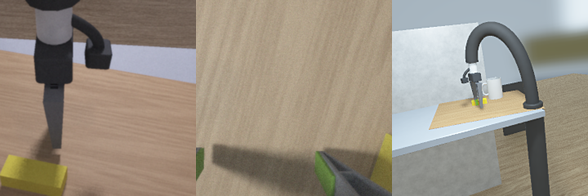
Could you estimate how far point (265, 179) is from the camera?
A: 8.6 centimeters
B: 14.4 centimeters
Answer:
B
I'd like the distance from the camera to point (390, 103).
A: 14.8 centimeters
B: 7.9 centimeters
Answer:
A
what's the real distance point (303, 148) to point (256, 105)
A: 2.3 centimeters
B: 3.9 centimeters
C: 6.6 centimeters
D: 11.0 centimeters
Answer:
B
